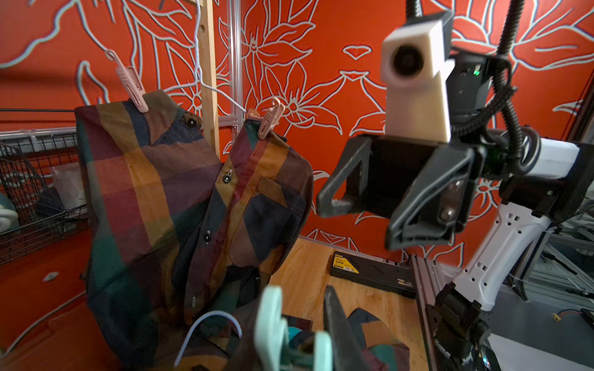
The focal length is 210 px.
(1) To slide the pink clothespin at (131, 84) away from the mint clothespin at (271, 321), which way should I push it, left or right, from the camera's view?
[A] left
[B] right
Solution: A
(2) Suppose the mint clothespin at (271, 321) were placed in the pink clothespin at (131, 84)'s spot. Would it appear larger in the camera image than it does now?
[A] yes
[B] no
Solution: B
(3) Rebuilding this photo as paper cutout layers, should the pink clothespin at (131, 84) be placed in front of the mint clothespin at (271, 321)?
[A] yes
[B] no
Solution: B
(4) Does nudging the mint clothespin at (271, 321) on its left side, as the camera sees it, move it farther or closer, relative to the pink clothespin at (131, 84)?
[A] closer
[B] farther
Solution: B
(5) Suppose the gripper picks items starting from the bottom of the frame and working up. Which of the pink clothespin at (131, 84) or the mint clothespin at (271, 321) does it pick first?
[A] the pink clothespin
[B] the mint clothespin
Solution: B
